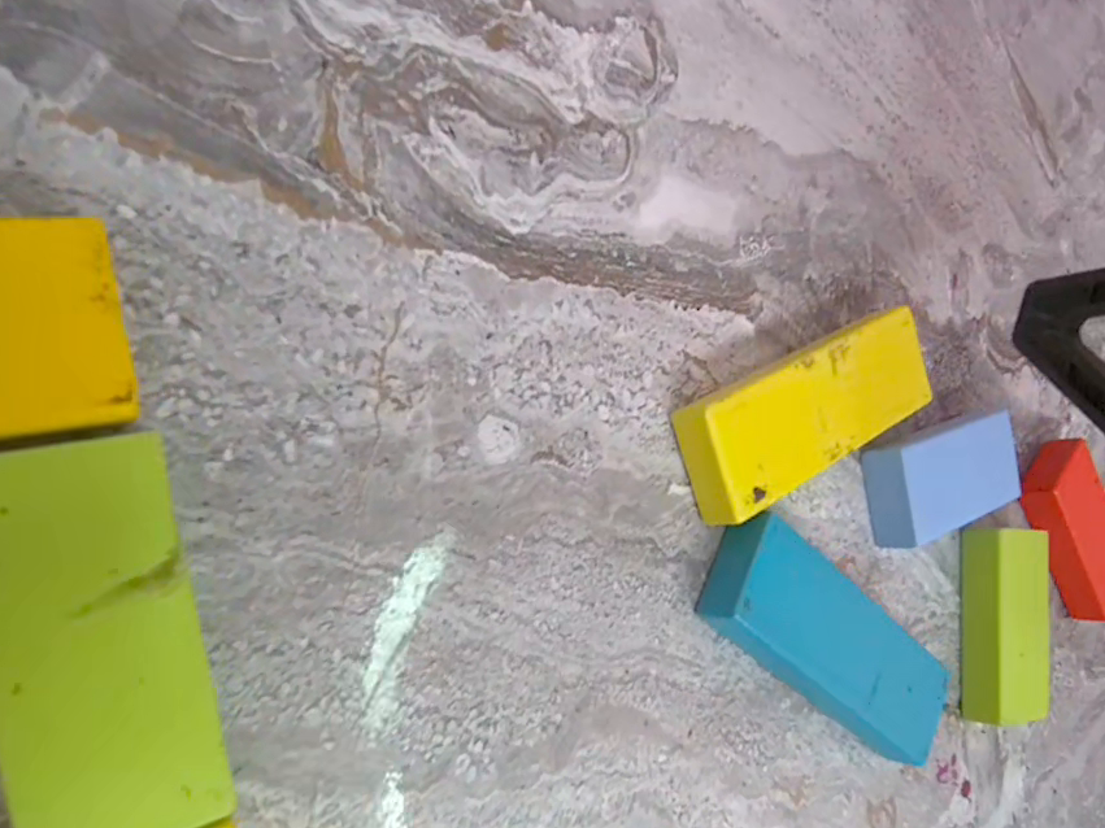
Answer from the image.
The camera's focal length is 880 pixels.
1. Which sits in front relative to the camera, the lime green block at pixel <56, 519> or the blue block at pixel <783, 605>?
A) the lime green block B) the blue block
A
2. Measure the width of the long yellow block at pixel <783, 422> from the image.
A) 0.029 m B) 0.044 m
A
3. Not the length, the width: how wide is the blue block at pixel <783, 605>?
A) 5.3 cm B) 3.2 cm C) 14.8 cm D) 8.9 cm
B
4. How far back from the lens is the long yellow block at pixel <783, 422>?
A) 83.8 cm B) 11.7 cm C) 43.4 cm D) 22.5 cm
D
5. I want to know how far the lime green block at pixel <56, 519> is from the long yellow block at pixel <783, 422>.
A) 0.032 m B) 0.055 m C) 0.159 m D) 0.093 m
C
